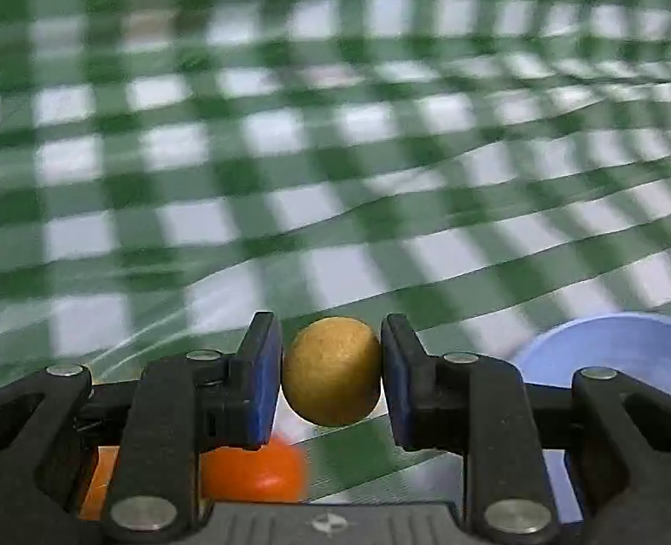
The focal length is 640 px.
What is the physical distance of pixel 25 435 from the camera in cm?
7.5

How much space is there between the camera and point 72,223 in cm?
29.8

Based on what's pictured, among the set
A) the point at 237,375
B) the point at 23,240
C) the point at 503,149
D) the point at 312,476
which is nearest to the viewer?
the point at 237,375

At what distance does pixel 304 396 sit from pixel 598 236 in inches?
11.35

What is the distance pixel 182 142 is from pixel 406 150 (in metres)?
0.138

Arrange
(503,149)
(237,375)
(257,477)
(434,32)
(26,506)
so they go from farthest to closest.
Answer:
(434,32) > (503,149) > (257,477) > (237,375) > (26,506)

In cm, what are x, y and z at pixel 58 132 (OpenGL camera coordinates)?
(-16.1, 7.7, -33.7)

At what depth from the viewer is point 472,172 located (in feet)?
1.238

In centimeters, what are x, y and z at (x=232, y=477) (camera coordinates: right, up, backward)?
(-3.5, -7.2, -21.1)

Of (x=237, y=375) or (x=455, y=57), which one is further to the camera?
(x=455, y=57)

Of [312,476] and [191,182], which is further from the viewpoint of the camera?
[191,182]

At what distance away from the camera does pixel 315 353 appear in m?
0.133

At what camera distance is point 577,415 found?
0.094 m

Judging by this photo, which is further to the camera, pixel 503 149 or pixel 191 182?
pixel 503 149

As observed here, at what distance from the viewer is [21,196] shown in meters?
0.302

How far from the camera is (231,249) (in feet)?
1.012

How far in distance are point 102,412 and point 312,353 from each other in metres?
0.050

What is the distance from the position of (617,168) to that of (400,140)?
0.167 meters

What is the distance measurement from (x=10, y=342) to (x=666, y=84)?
54.8 centimetres

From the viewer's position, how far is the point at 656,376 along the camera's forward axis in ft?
0.954

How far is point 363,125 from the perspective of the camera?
38.9 centimetres

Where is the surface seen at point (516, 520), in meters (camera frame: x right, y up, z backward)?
(0.019, -0.027, -0.063)

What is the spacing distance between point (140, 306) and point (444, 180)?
0.628 feet
